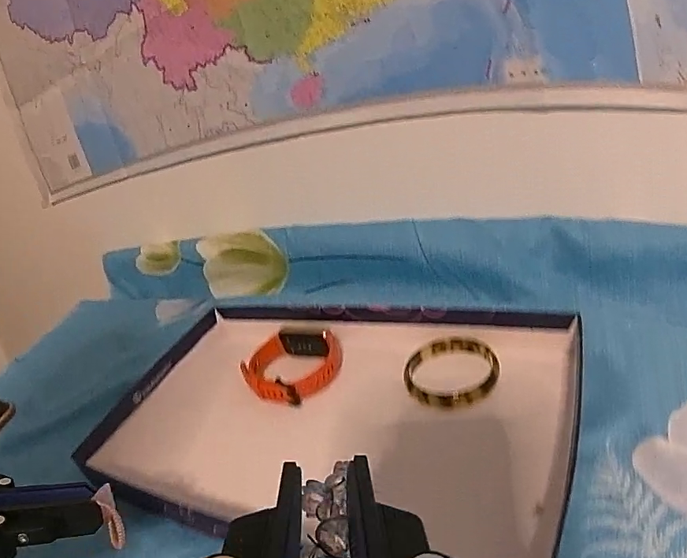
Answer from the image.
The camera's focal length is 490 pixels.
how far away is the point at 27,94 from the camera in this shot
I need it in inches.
22.3 inches.
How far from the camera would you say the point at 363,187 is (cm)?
44.2 centimeters.
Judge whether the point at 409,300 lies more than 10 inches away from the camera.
Yes.
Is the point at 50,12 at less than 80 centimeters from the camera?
Yes.
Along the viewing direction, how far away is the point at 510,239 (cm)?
38.2 centimeters.
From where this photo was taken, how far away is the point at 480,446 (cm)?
24.5 centimeters.
